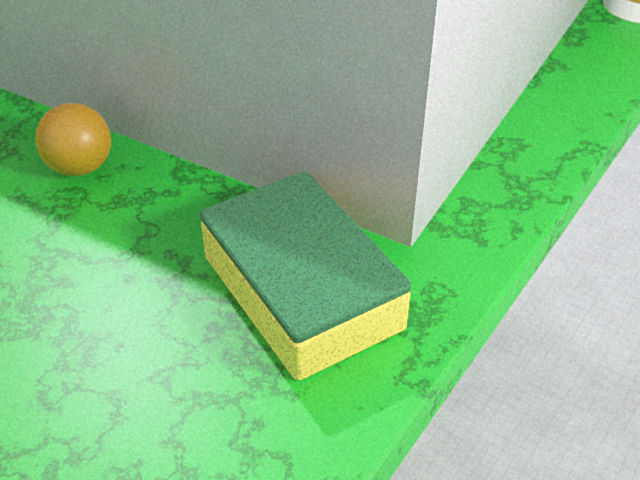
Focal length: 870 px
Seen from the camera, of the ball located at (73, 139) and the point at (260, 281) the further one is the ball located at (73, 139).
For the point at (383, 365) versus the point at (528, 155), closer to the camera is the point at (383, 365).
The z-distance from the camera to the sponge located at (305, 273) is 16.5 inches.
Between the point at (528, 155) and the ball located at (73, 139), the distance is 10.8 inches.
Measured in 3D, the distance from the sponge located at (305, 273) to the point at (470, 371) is 38.3 inches.
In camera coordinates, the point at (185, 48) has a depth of 18.8 inches.
